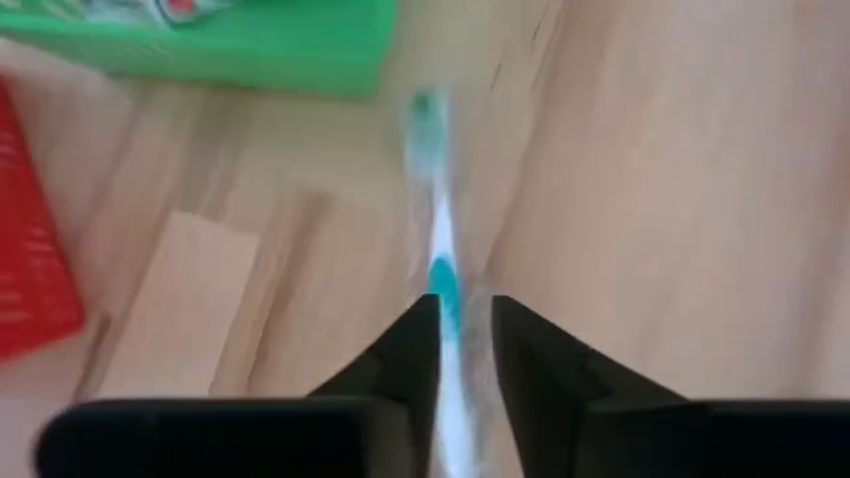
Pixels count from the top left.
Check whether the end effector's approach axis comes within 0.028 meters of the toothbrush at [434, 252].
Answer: yes
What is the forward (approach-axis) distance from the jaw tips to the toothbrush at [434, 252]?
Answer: roughly 0.069 meters
